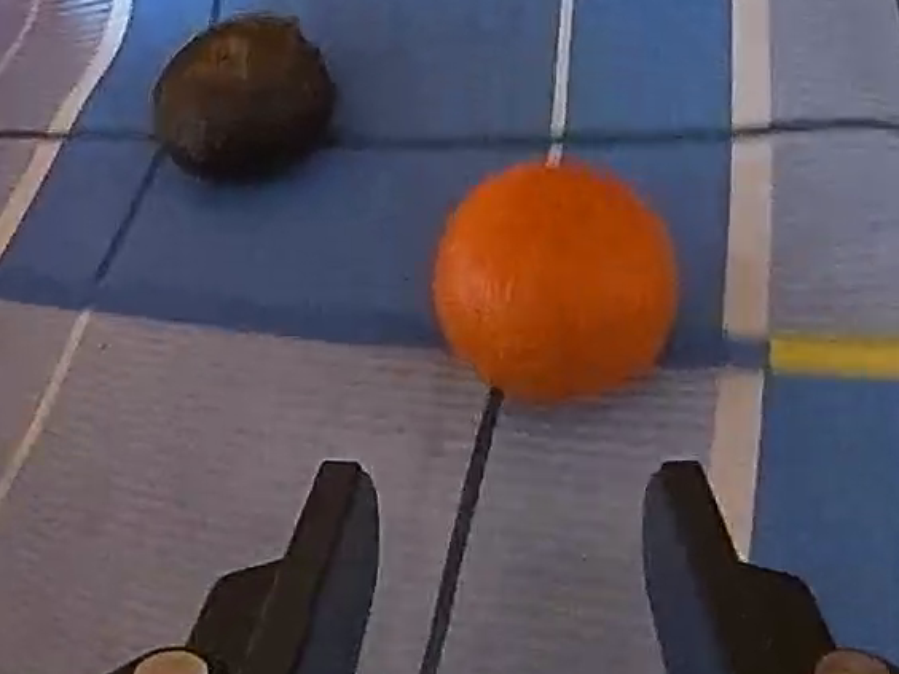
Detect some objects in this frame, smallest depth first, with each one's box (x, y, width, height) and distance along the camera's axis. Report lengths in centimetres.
- orange fruit: [434, 161, 243, 241], 14.5 cm
- dark brown mushroom: [153, 13, 183, 169], 19.9 cm

